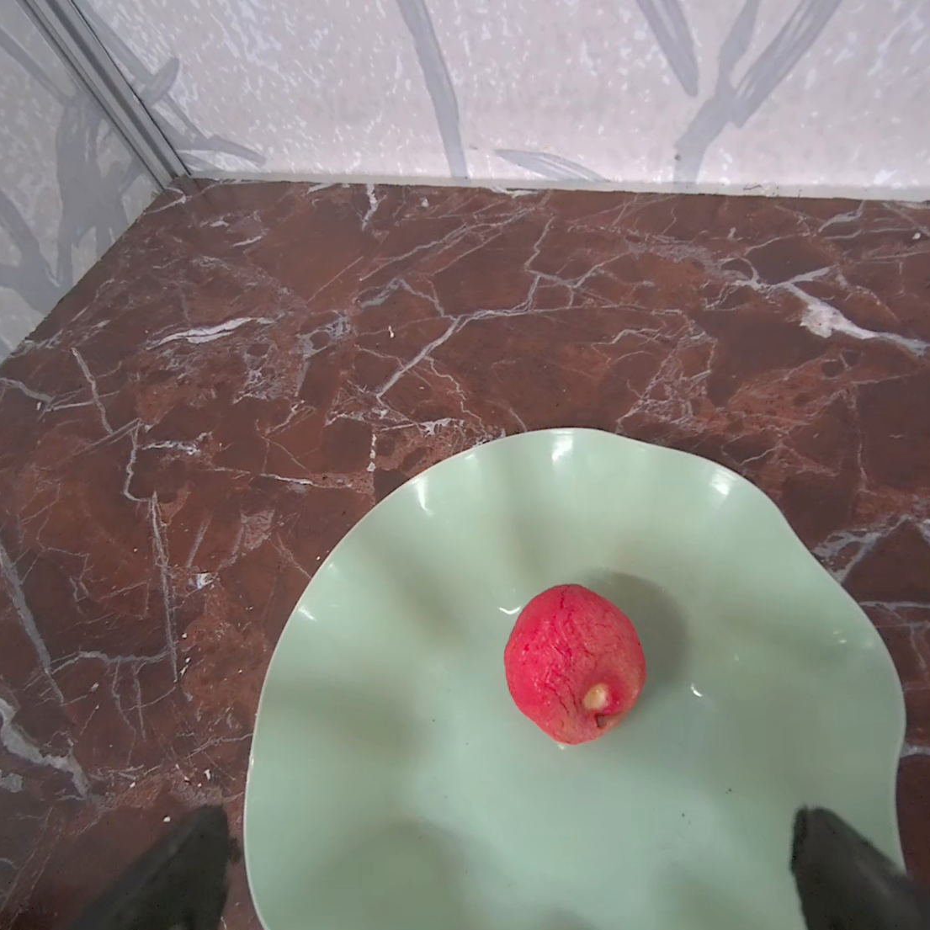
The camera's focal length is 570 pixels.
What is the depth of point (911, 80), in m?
0.339
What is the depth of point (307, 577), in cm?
32.9
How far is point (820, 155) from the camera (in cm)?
38.8
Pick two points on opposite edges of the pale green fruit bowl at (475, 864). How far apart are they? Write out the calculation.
Physical size: about 22.2 cm
Edge pixels: (257, 719), (903, 719)
Apparent size = 903 - 257 = 646 px
